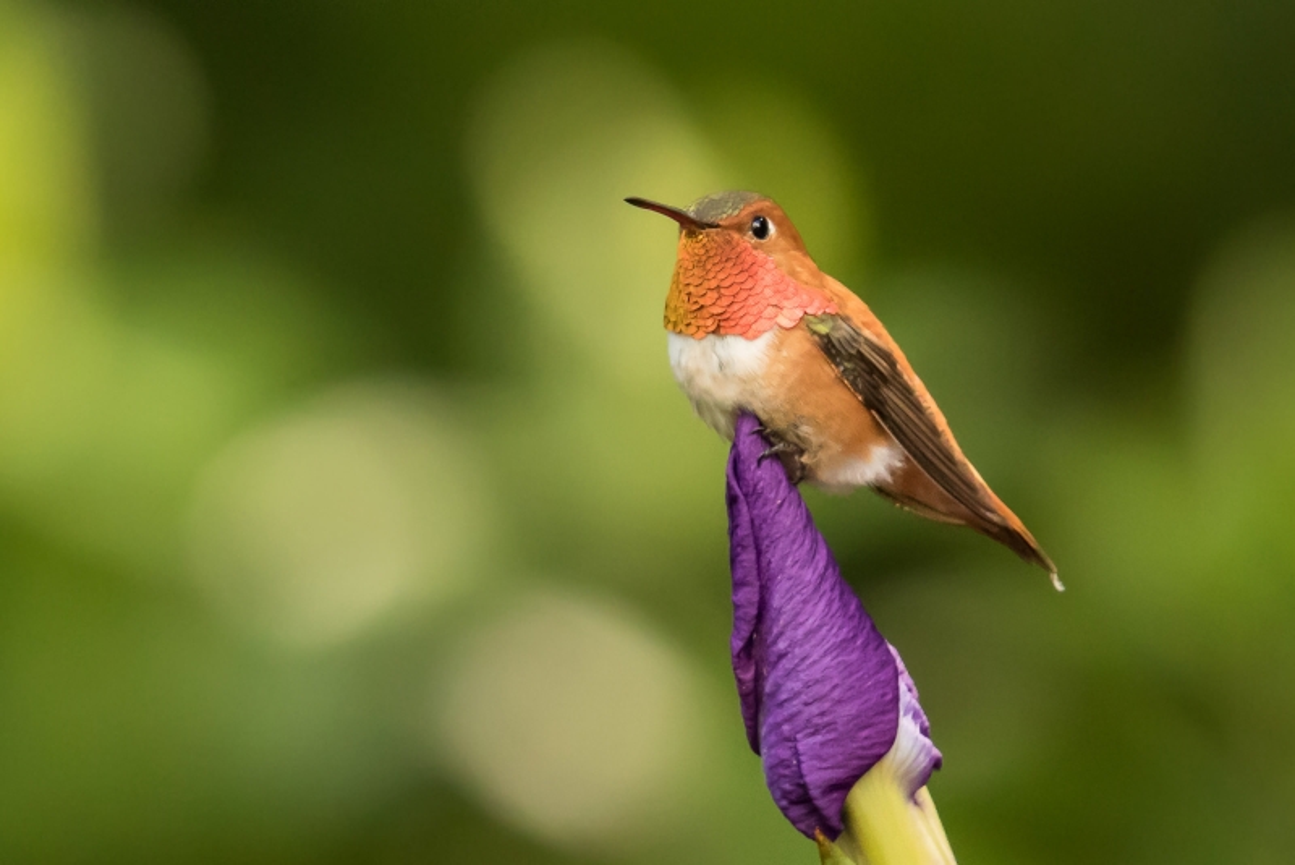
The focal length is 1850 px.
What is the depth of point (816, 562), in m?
0.229
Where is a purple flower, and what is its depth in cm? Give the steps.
Position in the image: (810, 655)
Edges: (738, 418), (839, 833)
Apparent span = √((839 - 738)² + (833 - 418)²) = 427 px
True span ≈ 5.2 cm
Depth = focal length · true span / apparent span = 1850 · 5.2 / 427 = 22.5 cm
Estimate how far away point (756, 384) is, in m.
0.265
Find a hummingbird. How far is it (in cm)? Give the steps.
Position in the image: (813, 370)
Edges: (628, 198), (1059, 590)
Apparent span = √((1059 - 628)² + (590 - 198)²) = 583 px
True span ≈ 8.5 cm
Depth = focal length · true span / apparent span = 1850 · 8.5 / 583 = 27.0 cm
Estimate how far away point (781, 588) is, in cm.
22.7
